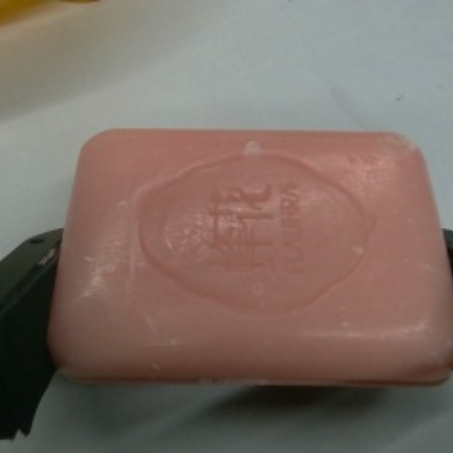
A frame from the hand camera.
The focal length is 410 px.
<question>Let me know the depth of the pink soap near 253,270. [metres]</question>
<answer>0.071m from the camera.</answer>
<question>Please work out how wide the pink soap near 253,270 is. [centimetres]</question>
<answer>About 4.7cm, judging by the image.</answer>
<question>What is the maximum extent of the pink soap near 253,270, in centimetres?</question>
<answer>About 7.1cm.</answer>
